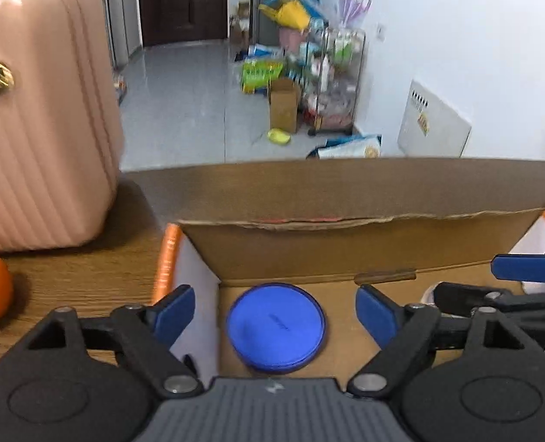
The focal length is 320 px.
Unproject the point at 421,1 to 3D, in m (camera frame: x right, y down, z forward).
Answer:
(0.609, -0.893, 0.986)

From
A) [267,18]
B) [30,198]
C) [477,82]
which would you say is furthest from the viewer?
[267,18]

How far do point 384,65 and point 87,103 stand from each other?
152.5 centimetres

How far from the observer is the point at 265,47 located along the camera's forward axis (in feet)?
7.849

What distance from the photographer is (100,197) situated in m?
0.249

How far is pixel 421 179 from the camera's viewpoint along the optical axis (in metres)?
0.364

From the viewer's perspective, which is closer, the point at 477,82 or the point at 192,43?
the point at 477,82

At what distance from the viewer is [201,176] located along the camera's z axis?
35.1 centimetres

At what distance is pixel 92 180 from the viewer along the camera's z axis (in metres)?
0.231

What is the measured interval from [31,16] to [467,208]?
441 mm

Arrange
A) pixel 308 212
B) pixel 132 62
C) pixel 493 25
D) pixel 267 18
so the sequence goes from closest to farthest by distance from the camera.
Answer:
pixel 308 212 < pixel 493 25 < pixel 267 18 < pixel 132 62

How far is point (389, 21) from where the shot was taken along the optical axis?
1270mm

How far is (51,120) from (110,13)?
3.491 meters

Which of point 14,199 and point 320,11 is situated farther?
point 320,11

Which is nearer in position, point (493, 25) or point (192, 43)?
point (493, 25)

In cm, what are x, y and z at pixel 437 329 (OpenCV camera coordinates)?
(4.9, 3.3, 8.4)

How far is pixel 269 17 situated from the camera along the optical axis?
209.2 centimetres

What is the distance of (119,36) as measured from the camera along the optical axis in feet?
9.233

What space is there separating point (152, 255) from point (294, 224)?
13.5 cm

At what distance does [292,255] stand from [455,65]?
1081 mm

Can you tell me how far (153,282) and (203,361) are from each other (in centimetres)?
9.6

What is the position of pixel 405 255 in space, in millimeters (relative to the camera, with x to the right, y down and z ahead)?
(105, 28, 241)

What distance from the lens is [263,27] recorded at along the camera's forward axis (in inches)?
92.18
